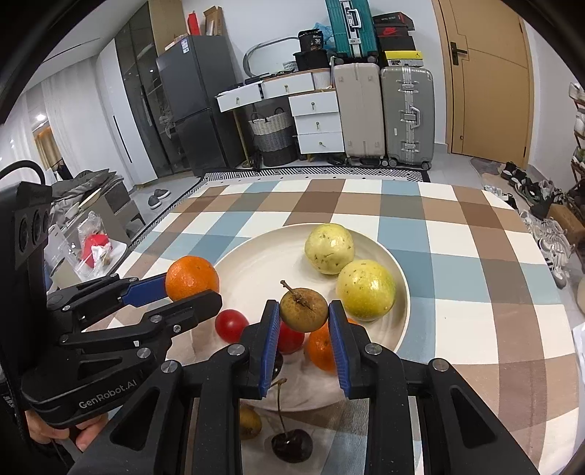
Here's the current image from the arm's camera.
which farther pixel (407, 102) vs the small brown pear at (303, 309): Pixel (407, 102)
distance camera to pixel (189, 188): 2.0 metres
